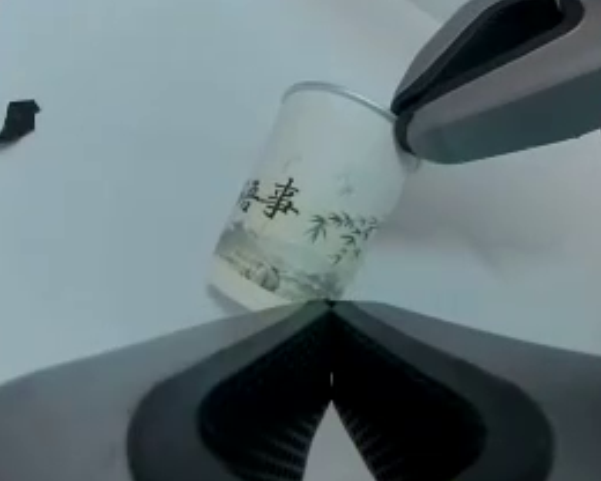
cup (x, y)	x=310, y=200
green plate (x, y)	not found
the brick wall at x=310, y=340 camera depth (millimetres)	not in frame
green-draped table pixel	not in frame
